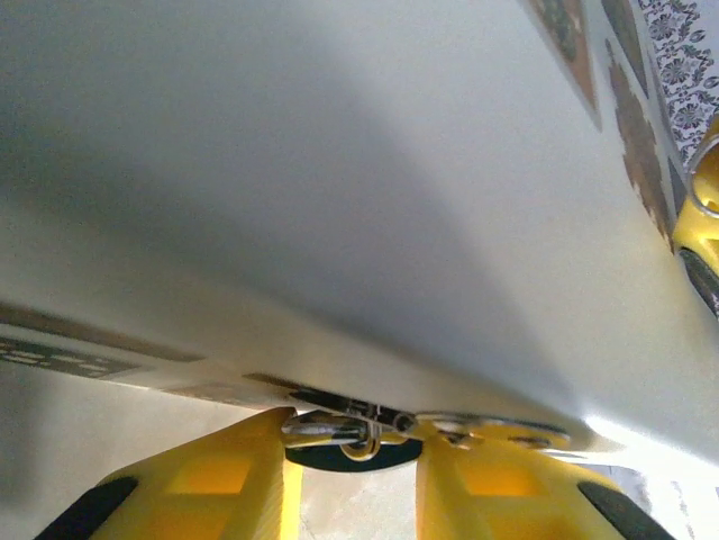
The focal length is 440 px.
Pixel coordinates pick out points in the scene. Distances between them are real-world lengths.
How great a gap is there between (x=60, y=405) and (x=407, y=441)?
0.07m

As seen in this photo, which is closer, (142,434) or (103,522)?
(103,522)

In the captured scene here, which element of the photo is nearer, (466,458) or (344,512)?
(466,458)

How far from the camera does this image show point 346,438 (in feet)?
0.26

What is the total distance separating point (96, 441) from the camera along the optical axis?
84mm

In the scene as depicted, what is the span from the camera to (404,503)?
13.9 centimetres

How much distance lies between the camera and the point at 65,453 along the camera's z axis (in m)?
0.08

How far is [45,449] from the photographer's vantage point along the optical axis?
3.07 inches

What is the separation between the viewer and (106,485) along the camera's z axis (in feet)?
0.21

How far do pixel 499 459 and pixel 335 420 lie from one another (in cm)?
2.8

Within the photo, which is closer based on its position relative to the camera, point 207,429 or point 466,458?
point 466,458

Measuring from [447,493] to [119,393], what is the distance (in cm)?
6.6

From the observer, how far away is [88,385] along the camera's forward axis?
0.09 meters

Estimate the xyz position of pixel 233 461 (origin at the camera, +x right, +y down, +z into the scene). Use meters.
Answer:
(-0.019, 0.031, 0.072)

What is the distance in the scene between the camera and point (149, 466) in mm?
68

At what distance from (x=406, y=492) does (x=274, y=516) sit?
0.281ft

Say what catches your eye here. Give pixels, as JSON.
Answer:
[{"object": "white box", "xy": [337, 169]}]

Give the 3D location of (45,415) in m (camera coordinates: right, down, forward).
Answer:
(-0.055, 0.026, 0.079)
